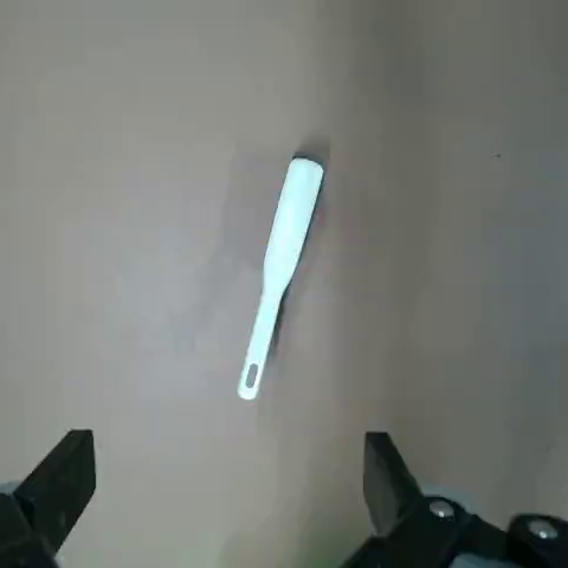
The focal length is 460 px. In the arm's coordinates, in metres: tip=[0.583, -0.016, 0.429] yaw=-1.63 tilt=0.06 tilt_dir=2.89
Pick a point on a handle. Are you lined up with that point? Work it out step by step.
Handle: pixel (266, 318)
Going straight down, the gripper lands at: (259, 266)
Gap right in the picture ~ 0.009 m
Gap up in the picture ~ -0.054 m
Picture right, in the arm's axes = (cos(yaw), sin(yaw)) = (cos(-1.63), sin(-1.63)) = (-0.059, -0.998)
Picture up, in the arm's axes = (-sin(yaw), cos(yaw)) = (0.998, -0.059)
Move = gap right * picture right + gap up * picture up = 0.009 * (-0.059, -0.998) + (-0.054) * (0.998, -0.059) = (-0.054, -0.006) m
Target = tip + move = (0.583, -0.016) + (-0.054, -0.006) = (0.529, -0.022) m
Distance to move = sqrt((-0.054)**2 + (-0.006)**2) = 0.054 m
Lined up (within 0.02 m)? 0.054 >= 0.02, so no
